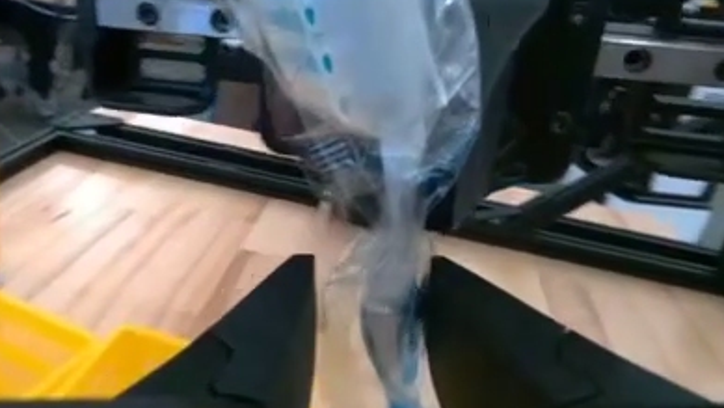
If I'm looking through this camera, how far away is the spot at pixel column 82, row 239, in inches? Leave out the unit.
19.7
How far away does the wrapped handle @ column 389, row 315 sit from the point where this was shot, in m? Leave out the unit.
0.101
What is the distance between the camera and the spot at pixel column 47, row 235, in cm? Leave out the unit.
49.5
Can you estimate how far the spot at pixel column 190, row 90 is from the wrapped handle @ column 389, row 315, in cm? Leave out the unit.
10.3
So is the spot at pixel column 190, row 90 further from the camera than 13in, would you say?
No.
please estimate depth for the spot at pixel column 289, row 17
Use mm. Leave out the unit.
87
